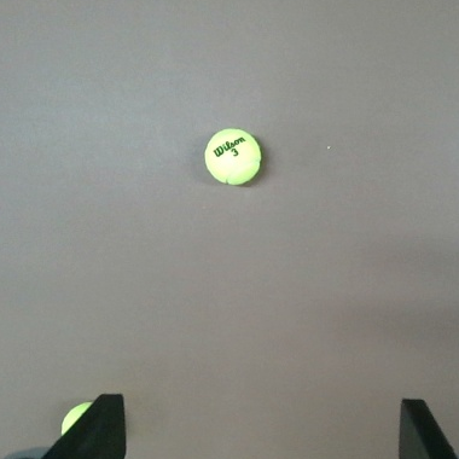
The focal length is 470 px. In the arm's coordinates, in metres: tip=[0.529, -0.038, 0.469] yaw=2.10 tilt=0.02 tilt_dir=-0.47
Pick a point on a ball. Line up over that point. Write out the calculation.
Ball: at (233, 155)
Going straight down, the gripper lands at: (291, 259)
Error right in the picture ≈ -0.064 m
Error up in the picture ≈ 0.134 m
Picture right, in the arm's axes = (cos(yaw), sin(yaw)) = (cos(2.10), sin(2.10)) = (-0.505, 0.863)
Picture up, in the arm's axes = (-sin(yaw), cos(yaw)) = (-0.863, -0.505)
Move = error right × picture right + error up × picture up = -0.064 × (-0.505, 0.863) + 0.134 × (-0.863, -0.505) = (-0.083, -0.123) m
Goal = tip + move = (0.529, -0.038) + (-0.083, -0.123) = (0.446, -0.161) m
Length of the move = √((-0.083)² + (-0.123)²) = 0.148 m
Lined up already (within 0.02 m)? 0.148 ≥ 0.02, so no
